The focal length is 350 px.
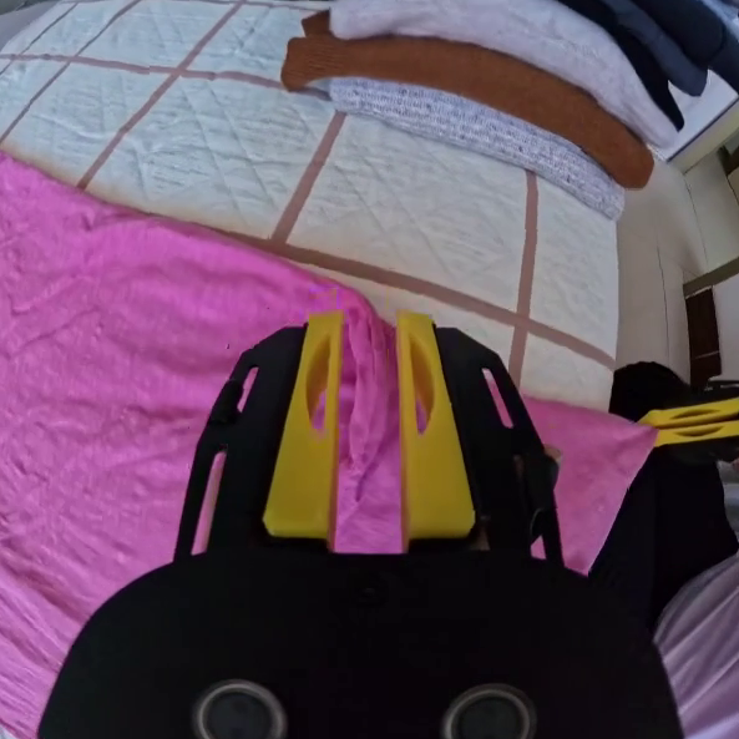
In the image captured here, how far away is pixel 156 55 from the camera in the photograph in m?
0.24

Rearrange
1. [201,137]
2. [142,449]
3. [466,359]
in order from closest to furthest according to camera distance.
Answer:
[466,359], [142,449], [201,137]

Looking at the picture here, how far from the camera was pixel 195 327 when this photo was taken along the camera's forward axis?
0.21 meters

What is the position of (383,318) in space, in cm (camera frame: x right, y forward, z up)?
(1.0, 23.8, 3.5)

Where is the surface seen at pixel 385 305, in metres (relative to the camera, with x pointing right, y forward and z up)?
(0.011, 0.240, 0.044)

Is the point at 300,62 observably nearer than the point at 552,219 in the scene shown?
Yes

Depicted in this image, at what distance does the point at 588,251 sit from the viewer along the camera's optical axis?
28.5cm

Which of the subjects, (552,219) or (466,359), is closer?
(466,359)

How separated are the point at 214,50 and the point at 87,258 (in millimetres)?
280

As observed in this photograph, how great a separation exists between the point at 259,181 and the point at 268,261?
0.271 ft

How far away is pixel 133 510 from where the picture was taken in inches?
7.23

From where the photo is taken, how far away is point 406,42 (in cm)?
18.2

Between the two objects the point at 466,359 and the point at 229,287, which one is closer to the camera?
the point at 466,359

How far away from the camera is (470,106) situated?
0.735ft

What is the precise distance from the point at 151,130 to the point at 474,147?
0.30 meters

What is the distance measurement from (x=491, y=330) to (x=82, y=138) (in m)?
0.41

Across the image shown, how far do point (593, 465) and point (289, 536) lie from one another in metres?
0.26

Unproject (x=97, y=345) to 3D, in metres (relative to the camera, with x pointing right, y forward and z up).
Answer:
(-0.185, 0.195, 0.011)

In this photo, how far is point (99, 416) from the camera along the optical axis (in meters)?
0.19

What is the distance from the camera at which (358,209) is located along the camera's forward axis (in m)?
0.25

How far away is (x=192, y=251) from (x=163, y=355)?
0.08m

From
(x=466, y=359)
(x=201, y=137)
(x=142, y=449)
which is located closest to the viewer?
(x=466, y=359)

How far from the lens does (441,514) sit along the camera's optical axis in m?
0.07
